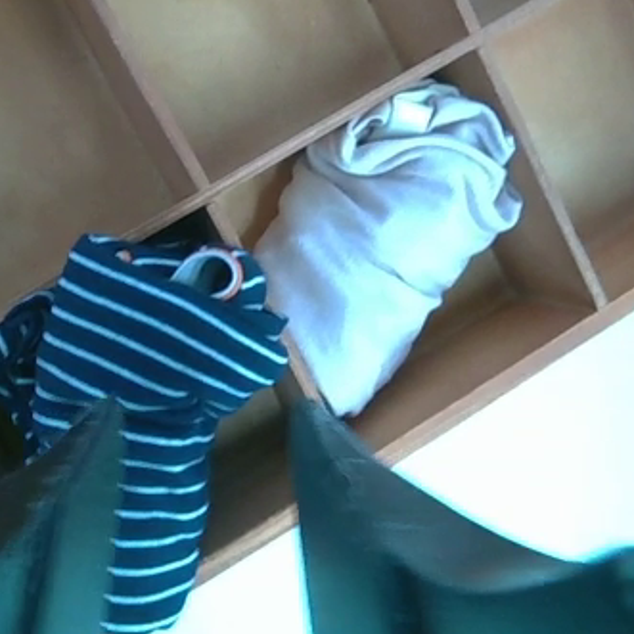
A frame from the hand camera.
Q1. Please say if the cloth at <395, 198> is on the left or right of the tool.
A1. right

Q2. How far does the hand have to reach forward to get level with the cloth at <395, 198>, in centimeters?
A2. 9.7

